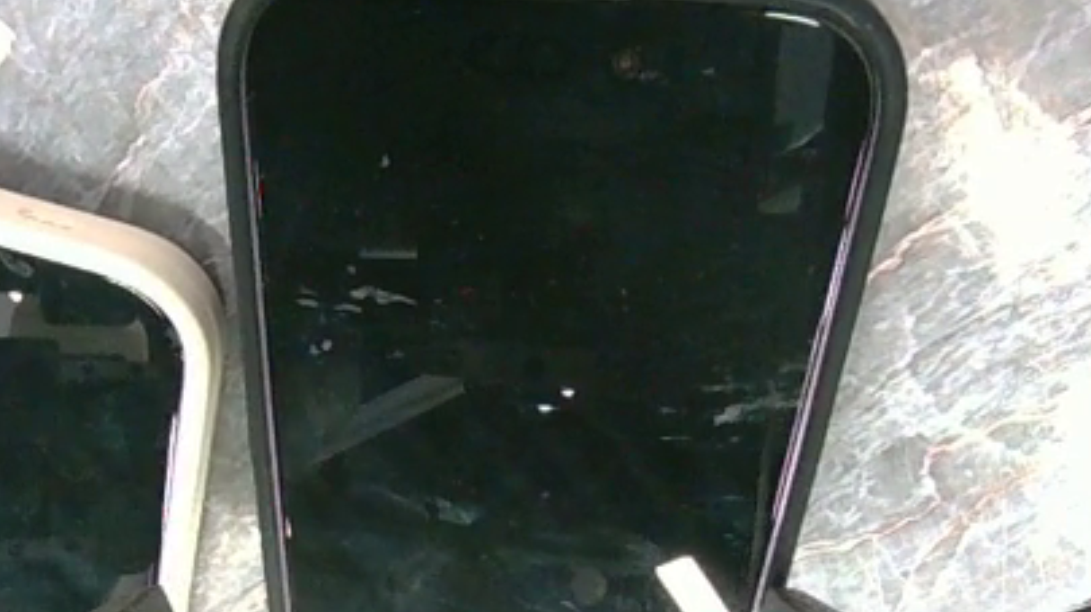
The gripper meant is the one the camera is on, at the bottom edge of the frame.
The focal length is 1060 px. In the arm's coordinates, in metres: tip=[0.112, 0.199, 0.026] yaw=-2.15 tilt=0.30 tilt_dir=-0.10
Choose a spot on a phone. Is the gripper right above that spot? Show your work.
Phone: at (558, 190)
Where the gripper would land: (474, 572)
Error right in the picture ≈ 0.010 m
Error up in the picture ≈ 0.057 m
Picture right, in the arm's axes = (cos(yaw), sin(yaw)) = (cos(-2.15), sin(-2.15)) = (-0.547, -0.837)
Picture up, in the arm's axes = (-sin(yaw), cos(yaw)) = (0.837, -0.547)
Move = error right × picture right + error up × picture up = 0.010 × (-0.547, -0.837) + 0.057 × (0.837, -0.547) = (0.042, -0.040) m
Target = tip + move = (0.112, 0.199) + (0.042, -0.040) = (0.154, 0.159) m
Length of the move = √(0.042² + (-0.040)²) = 0.058 m
Lined up (within 0.02 m)? 0.058 ≥ 0.02, so no
